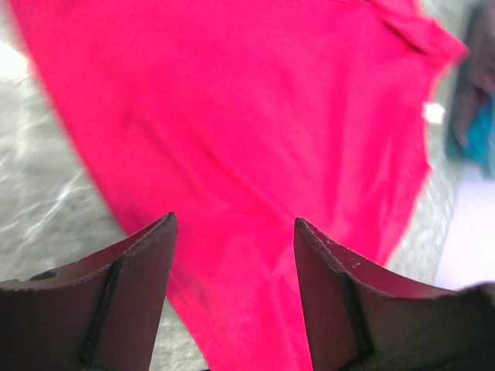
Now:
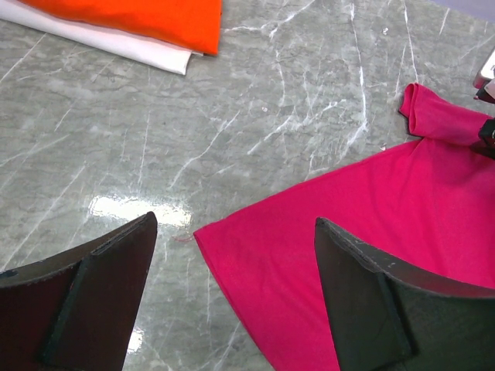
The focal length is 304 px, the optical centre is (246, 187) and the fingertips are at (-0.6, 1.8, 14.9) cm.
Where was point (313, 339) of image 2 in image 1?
[198, 214]
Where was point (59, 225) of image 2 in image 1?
out of view
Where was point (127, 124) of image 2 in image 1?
out of view
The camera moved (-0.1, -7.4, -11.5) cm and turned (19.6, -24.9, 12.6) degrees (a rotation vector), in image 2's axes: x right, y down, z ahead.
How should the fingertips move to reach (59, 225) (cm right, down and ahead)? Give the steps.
Same point in image 1: out of view, so can't triangulate
Depth by eye ≈ 31.0 cm
Right of the camera ≈ -19.3 cm
Down from the camera ≈ 3.9 cm
From the fingertips = (right, down, depth) − fingertips = (-19.3, 3.9, 31.0) − (-0.6, 1.8, 14.9) = (-18.7, 2.1, 16.1) cm
Between the fingers? no
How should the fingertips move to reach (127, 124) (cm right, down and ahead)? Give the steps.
Same point in image 1: out of view, so can't triangulate
Depth by eye ≈ 34.8 cm
Right of the camera ≈ -13.8 cm
Down from the camera ≈ -7.2 cm
From the fingertips = (right, down, depth) − fingertips = (-13.8, -7.2, 34.8) − (-0.6, 1.8, 14.9) = (-13.2, -9.0, 19.9) cm
Between the fingers? no
